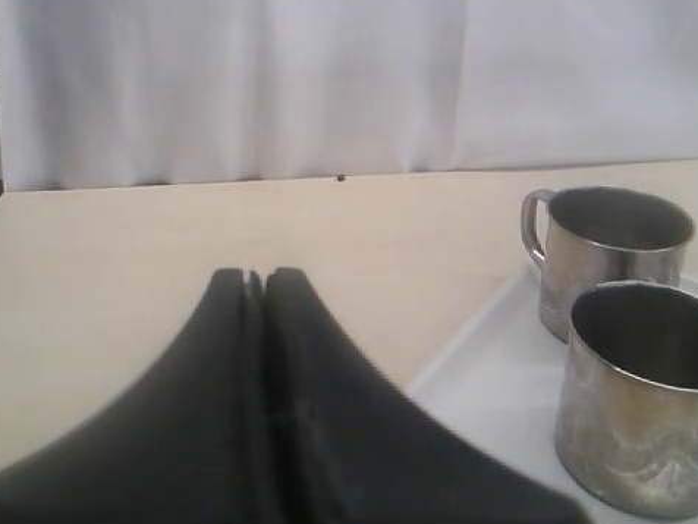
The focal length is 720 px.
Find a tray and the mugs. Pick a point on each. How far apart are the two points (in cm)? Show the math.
Tray: pixel (484, 392), depth ≈ 41.7 cm
Mugs: pixel (651, 392), depth ≈ 30.5 cm
Gap across the image ≈ 5.1 cm
Depth gap = 41.7 − 30.5 = 11.2 cm
Distance = √(gap across the image² + depth gap²) = √(5.1² + 11.2²) = 12.3 cm
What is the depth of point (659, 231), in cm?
45.1
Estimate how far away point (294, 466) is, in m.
0.069
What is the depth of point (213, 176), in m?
0.695
